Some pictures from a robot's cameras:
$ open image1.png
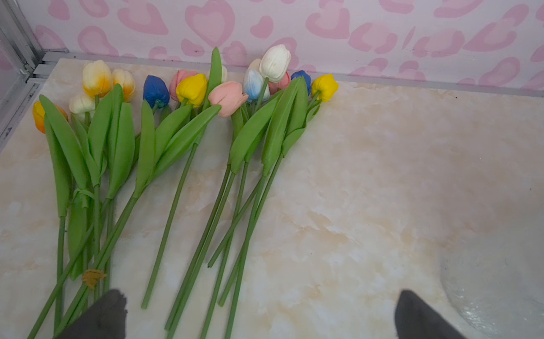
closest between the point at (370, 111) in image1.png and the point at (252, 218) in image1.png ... the point at (252, 218) in image1.png
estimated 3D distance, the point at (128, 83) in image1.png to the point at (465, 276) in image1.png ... 43.4 centimetres
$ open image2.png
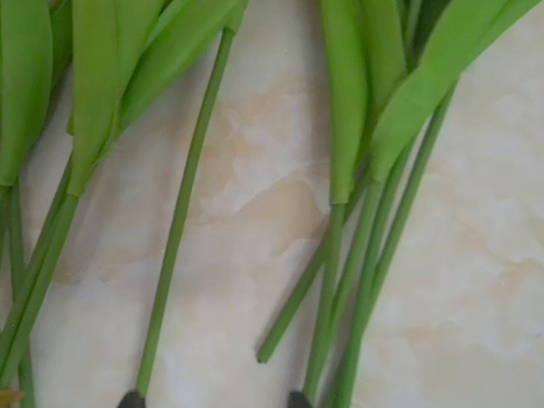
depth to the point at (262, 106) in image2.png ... 19.1 centimetres
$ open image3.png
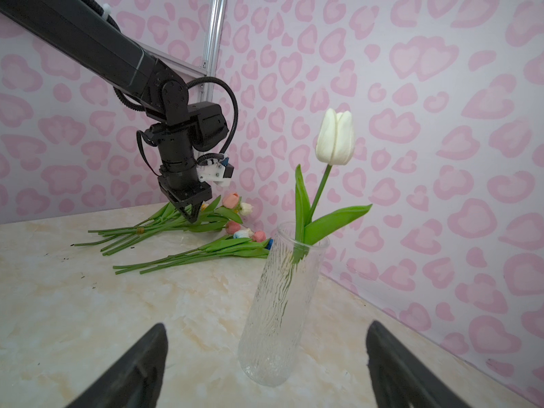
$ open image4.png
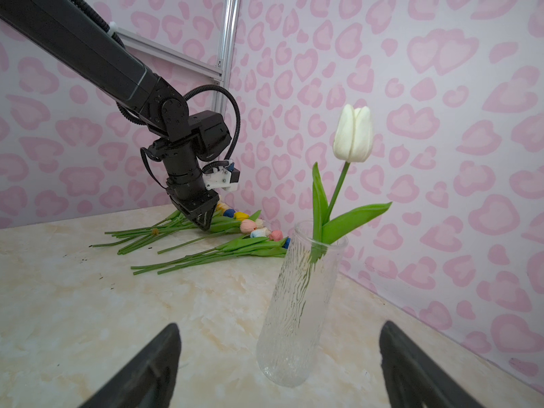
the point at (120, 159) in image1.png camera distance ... 30.5 centimetres
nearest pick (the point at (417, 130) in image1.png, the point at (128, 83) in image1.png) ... the point at (128, 83) in image1.png
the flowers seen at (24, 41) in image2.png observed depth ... 15.5 centimetres
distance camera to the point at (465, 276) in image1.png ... 29.6 centimetres
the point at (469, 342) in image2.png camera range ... 18.8 centimetres
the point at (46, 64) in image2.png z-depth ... 16.0 centimetres
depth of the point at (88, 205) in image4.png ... 63.2 centimetres
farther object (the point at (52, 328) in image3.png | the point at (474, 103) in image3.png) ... the point at (474, 103) in image3.png
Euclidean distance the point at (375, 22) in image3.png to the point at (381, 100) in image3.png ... 15.9 centimetres
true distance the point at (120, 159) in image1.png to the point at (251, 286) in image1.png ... 18.9 centimetres
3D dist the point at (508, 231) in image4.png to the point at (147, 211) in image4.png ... 82.3 centimetres
